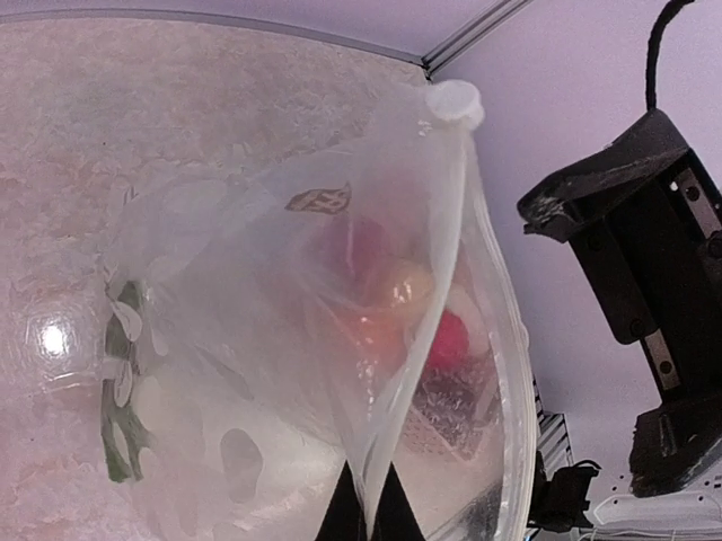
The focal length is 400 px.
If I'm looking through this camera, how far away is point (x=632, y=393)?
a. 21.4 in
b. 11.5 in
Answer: a
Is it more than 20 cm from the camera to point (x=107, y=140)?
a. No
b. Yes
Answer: b
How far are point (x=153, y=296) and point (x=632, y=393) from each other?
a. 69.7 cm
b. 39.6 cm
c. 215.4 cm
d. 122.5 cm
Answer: a
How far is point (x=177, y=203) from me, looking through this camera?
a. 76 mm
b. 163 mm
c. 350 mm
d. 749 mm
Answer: c
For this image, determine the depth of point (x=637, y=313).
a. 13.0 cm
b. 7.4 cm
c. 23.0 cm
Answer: a
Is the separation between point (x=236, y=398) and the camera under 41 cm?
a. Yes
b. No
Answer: a
